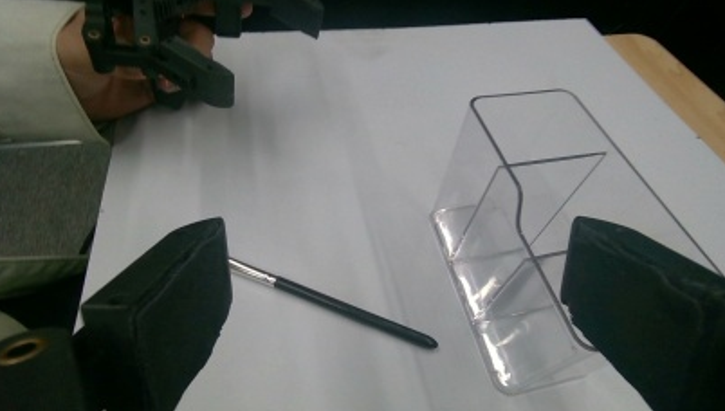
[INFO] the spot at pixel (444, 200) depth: 26 centimeters
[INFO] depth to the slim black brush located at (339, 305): 23 centimeters
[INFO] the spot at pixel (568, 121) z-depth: 21 centimeters
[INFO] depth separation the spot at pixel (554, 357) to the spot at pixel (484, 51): 25 centimeters
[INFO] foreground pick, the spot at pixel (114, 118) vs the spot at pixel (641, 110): The spot at pixel (114, 118)
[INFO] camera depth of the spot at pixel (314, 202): 28 centimeters
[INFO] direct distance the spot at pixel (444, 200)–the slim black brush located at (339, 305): 9 centimeters
